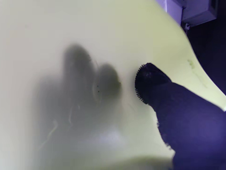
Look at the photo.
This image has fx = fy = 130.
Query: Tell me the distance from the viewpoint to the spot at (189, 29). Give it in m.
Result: Roughly 2.07 m.
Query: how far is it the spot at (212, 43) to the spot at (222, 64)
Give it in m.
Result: Roughly 0.39 m.
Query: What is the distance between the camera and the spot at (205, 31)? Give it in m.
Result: Roughly 2.10 m.
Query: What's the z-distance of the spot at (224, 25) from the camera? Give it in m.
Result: Roughly 1.91 m.
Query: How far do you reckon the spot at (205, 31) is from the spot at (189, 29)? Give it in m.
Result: Roughly 0.27 m.
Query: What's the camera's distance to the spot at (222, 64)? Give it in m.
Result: Roughly 1.91 m.
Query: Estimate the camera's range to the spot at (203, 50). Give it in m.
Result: Roughly 2.17 m.
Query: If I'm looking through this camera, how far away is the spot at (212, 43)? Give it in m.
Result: Roughly 2.06 m.
